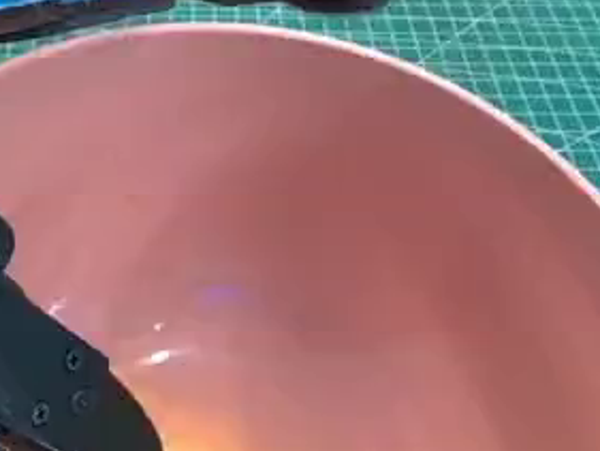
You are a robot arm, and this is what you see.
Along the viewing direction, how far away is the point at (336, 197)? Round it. 25 cm
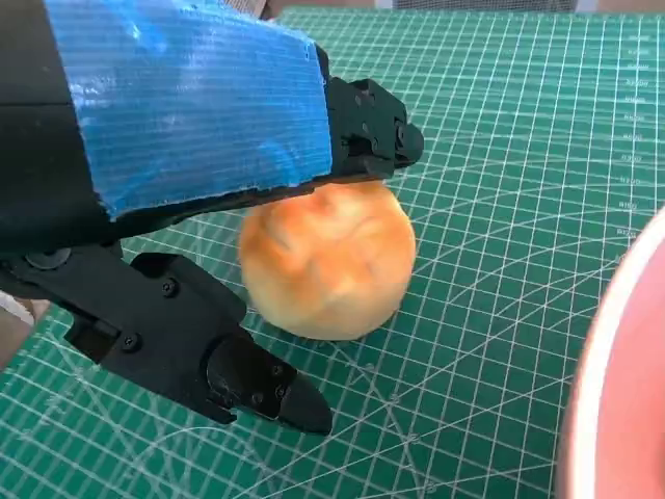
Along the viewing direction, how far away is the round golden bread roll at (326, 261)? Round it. 15 cm
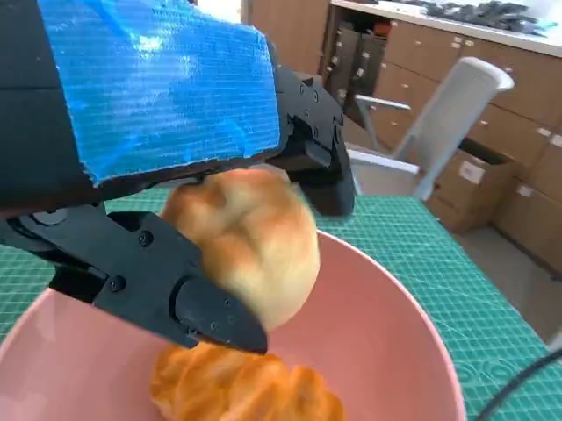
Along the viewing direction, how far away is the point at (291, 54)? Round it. 342 cm
